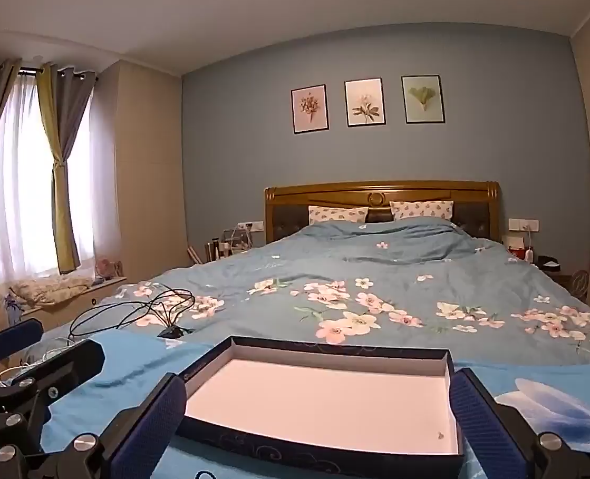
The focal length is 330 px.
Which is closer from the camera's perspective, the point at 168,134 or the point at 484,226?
the point at 484,226

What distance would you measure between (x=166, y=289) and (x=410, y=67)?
228.8cm

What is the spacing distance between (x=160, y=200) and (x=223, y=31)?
1.601 meters

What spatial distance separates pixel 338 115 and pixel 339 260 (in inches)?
60.67

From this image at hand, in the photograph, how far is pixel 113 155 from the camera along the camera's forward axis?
2315 mm

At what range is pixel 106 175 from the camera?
236.9 centimetres

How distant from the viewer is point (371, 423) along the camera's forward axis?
0.883 ft

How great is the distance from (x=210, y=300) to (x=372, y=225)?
4.305 feet

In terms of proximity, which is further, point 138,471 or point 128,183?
point 128,183

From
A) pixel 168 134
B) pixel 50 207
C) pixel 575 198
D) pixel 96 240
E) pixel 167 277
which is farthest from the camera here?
pixel 168 134

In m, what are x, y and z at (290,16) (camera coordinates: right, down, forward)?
(-0.065, -1.774, 2.116)

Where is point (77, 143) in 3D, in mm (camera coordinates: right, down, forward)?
(-1886, -908, 2278)

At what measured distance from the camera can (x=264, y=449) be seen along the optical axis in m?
0.227

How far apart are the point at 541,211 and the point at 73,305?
3469mm

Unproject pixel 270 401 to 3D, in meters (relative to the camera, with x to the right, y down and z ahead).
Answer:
(-0.029, 0.176, 0.322)

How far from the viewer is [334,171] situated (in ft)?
8.198

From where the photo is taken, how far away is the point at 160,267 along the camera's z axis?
2798 millimetres

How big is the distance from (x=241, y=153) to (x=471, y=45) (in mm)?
2157

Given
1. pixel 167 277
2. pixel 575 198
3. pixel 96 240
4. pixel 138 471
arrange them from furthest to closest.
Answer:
1. pixel 96 240
2. pixel 575 198
3. pixel 167 277
4. pixel 138 471

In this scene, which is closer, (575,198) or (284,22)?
(575,198)

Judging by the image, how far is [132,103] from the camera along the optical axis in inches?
95.50

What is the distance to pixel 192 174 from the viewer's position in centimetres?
303.3

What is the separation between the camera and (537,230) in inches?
75.64
